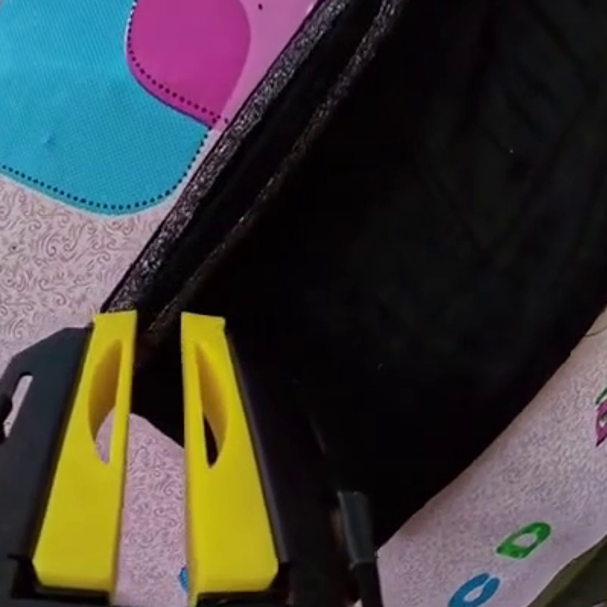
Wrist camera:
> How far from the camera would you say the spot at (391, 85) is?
198mm
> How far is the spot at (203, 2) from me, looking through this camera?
186mm
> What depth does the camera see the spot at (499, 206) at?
226mm
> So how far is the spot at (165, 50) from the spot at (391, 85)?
112mm
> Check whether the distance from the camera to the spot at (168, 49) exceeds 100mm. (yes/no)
yes
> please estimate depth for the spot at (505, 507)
306mm
